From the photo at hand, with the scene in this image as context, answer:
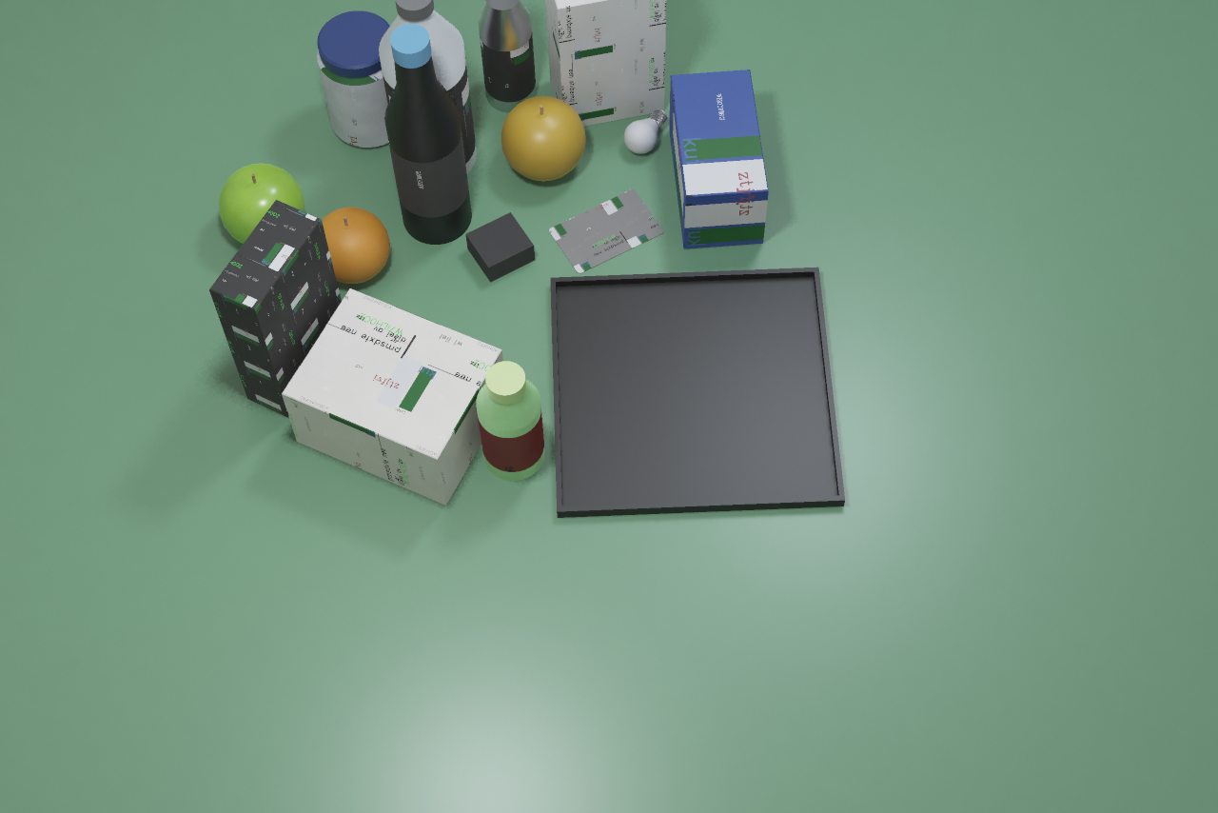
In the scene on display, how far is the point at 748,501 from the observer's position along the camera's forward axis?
1.486 m

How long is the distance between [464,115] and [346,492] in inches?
13.37

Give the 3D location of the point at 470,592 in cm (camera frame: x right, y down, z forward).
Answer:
(-10.7, 14.4, 146.1)

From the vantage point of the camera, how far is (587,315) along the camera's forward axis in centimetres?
158.3

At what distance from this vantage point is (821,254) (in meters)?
1.615

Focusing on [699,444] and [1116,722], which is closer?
[1116,722]

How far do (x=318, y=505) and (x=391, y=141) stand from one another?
298 mm

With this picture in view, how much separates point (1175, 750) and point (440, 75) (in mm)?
774

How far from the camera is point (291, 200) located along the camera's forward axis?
5.202 feet

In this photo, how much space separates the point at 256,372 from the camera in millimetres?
1495

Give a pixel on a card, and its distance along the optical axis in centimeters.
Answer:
(606, 230), 162.9 centimeters

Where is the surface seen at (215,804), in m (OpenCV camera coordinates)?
(-0.287, 0.291, 1.379)

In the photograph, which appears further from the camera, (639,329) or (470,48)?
(470,48)

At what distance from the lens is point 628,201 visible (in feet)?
5.394

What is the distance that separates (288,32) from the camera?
1.745 m

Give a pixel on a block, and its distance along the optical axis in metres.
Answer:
[500,247], 1.596 metres

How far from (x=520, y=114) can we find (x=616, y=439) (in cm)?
30.1

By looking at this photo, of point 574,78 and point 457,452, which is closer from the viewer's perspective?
point 457,452

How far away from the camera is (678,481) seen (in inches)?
59.21
